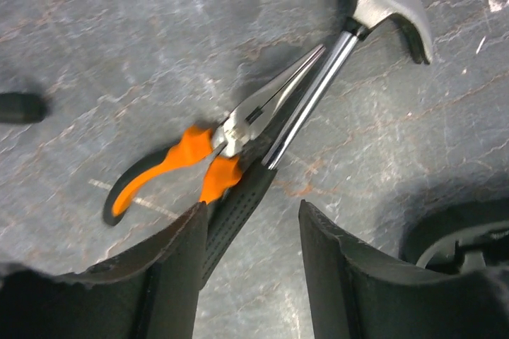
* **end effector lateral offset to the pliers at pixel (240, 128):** 0.6 centimeters to the left
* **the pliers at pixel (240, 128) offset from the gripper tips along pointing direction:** 3.7 centimeters
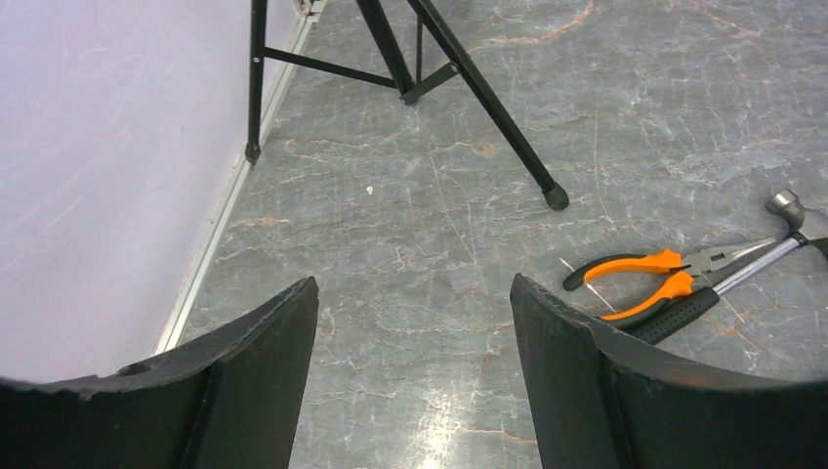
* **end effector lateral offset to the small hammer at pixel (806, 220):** 30.4 centimeters to the right
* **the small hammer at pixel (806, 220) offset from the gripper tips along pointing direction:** 13.6 centimeters
